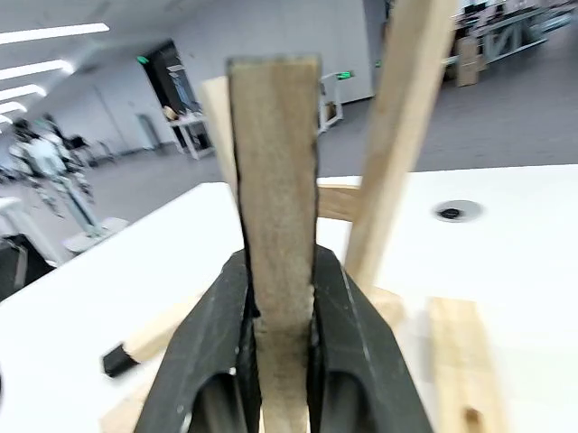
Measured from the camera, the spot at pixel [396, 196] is 16.8 centimeters away.
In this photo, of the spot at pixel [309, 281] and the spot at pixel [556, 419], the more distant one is the spot at pixel [556, 419].
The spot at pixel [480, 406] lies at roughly 16.4 centimeters from the camera.
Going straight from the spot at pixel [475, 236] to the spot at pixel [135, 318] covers 43.6 centimeters.
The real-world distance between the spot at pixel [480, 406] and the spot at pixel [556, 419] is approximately 5.2 centimeters.
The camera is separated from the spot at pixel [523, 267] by 26.2 centimeters.
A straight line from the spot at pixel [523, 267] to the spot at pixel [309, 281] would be 30.1 centimeters long.
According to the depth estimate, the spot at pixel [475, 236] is 31.7 centimeters from the camera.
